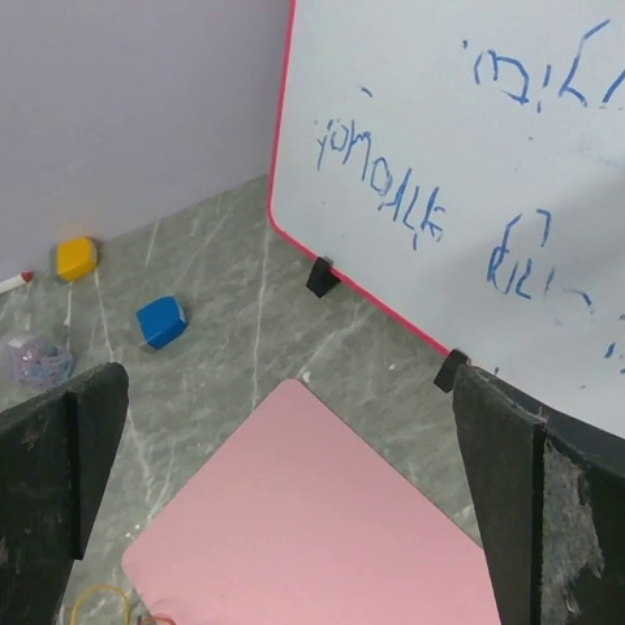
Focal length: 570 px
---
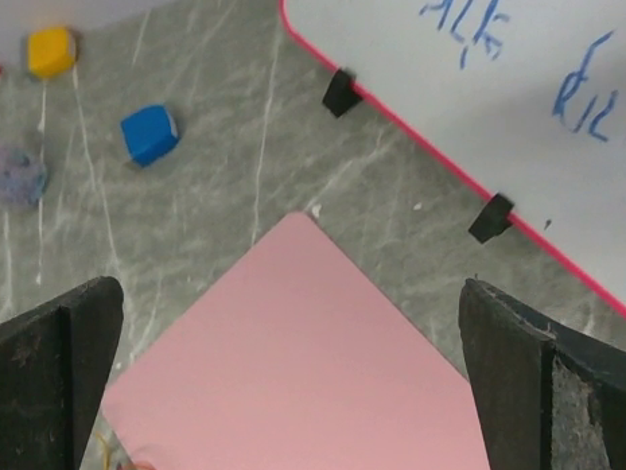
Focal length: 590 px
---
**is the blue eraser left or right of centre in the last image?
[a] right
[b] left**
b

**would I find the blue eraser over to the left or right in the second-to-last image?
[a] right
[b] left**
b

